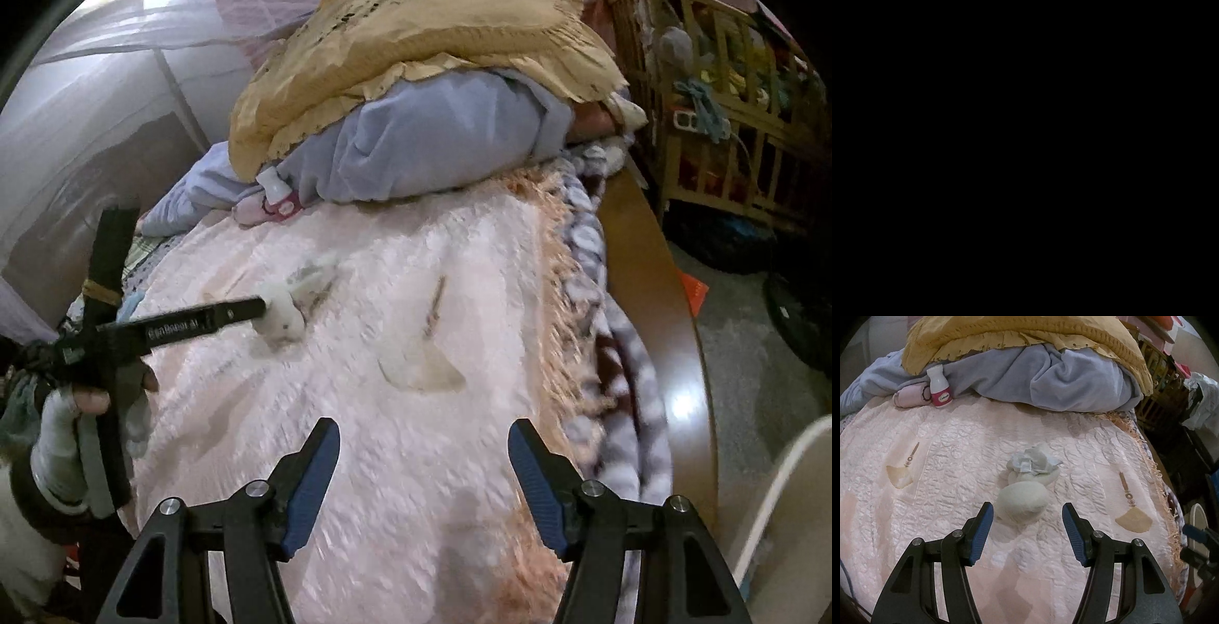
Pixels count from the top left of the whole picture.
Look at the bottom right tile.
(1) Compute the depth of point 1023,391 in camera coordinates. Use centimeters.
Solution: 24.3 cm
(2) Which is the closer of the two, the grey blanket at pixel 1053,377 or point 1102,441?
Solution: the grey blanket at pixel 1053,377
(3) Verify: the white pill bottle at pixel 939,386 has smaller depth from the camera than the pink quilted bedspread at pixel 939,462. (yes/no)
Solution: no
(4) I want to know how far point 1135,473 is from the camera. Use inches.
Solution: 8.2 in
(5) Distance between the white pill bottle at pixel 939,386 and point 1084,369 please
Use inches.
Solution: 12.1 in
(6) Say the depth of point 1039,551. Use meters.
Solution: 0.149 m
